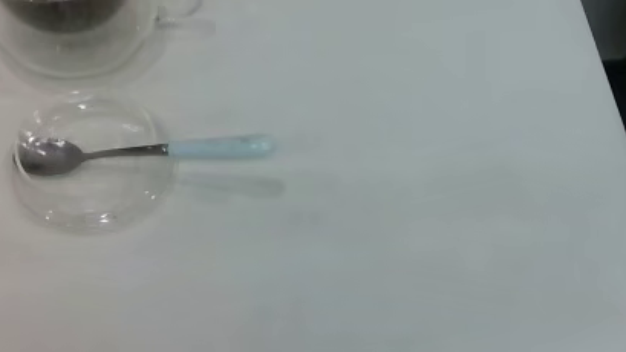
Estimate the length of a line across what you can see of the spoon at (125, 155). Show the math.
True span ≈ 13.9 cm
Endpoints: (16, 156), (270, 154)
Apparent span = sqrt((270 - 16)^2 + (156 - 154)^2) = 254 px
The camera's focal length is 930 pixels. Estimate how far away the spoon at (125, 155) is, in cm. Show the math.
Distance = focal length * true span / apparent span = 930 * 13.9 / 254 = 50.9 cm
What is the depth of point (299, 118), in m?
0.56
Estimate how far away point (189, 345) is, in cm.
48.3
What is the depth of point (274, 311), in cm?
49.7
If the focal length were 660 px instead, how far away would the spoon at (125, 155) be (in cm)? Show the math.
Distance = focal length * true span / apparent span = 660 * 13.9 / 254 = 36.1 cm
